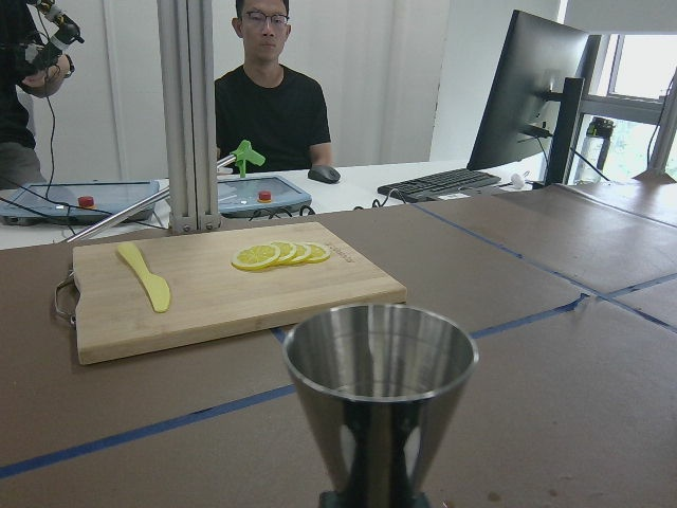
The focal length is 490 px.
Are the camera and the monitor at (529, 90) more than 2.6 m apart?
Answer: No
The monitor at (529, 90) to the spot at (271, 167), how far (meters)? Round it.
Answer: Approximately 0.97 m
Depth-wise, the spot at (264, 180) or the man at (269, 105): which comes first?
Answer: The spot at (264, 180)
What's the depth of the spot at (533, 435) in this frame (meters)? Round it.
Answer: Approximately 0.37 m
Tell me the distance from the camera to the spot at (13, 379). Measure in meters. Round it.
Answer: Approximately 0.39 m
What distance separates the spot at (145, 260) from the spot at (13, 379) (meters)? Round it.
Answer: Approximately 0.20 m
